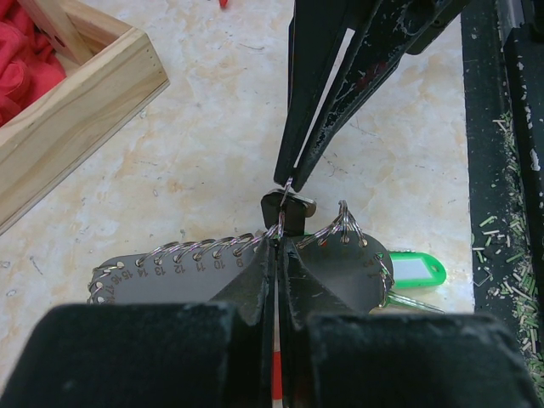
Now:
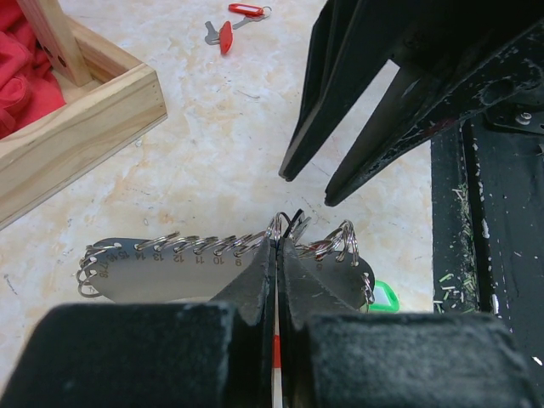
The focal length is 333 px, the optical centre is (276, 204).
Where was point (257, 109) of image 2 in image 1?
[262, 60]
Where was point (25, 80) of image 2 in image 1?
[22, 64]
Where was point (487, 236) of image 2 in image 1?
[537, 169]
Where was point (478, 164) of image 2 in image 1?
[524, 86]
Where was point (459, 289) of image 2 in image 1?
[504, 232]
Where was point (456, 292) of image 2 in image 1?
[500, 237]
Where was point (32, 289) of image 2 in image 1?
[55, 268]
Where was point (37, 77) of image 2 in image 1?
[39, 61]
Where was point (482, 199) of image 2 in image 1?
[530, 126]
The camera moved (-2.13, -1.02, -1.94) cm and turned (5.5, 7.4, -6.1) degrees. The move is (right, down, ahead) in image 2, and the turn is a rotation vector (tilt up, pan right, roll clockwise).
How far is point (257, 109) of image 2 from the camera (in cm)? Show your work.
Match in image 1: (262, 60)
Lens distortion: small
Corrected for the turn = (262, 60) rotated by (-5.5, -7.4, 6.1) degrees = (233, 92)
Parallax in x = 233 - 257 = -24 px
Pixels from centre = 233 - 276 = -43 px
Depth = (focal length * move right - pixels from centre * move ahead) / parallax = (333 * (-2.13) - (-43) * (-1.94)) / (-24) = (-709.29 - 83.42) / (-24) = -792.71 / (-24) = 33.0 cm
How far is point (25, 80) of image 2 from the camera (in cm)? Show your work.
Match in image 1: (22, 64)
Lens distortion: small
Corrected for the turn = (22, 64) rotated by (-5.5, -7.4, 6.1) degrees = (-24, 57)
Parallax in x = -24 - 25 = -49 px
Pixels from centre = -24 - 276 = -300 px
Depth = (focal length * move right - pixels from centre * move ahead) / parallax = (333 * (-2.13) - (-300) * (-1.94)) / (-49) = (-709.29 - 582) / (-49) = -1291.29 / (-49) = 26.4 cm
